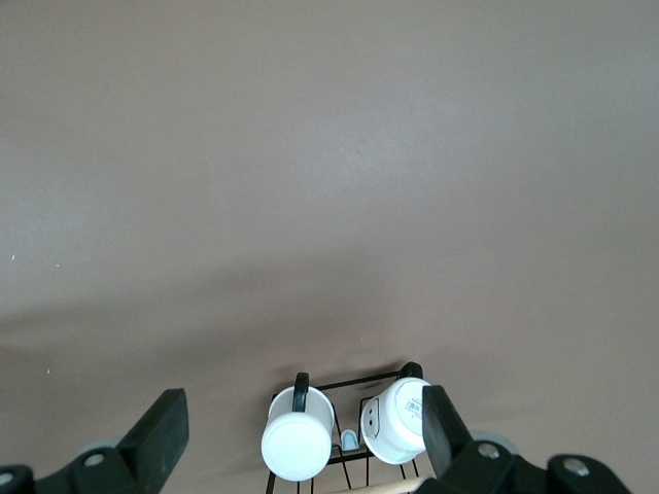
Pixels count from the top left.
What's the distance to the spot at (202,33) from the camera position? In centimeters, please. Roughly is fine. 56 cm
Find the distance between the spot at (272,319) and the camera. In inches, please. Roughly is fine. 24 in
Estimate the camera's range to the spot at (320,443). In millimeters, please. 473 mm
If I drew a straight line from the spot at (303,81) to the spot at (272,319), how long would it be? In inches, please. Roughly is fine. 14 in
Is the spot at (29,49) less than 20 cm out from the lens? Nope
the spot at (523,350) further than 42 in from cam Nope
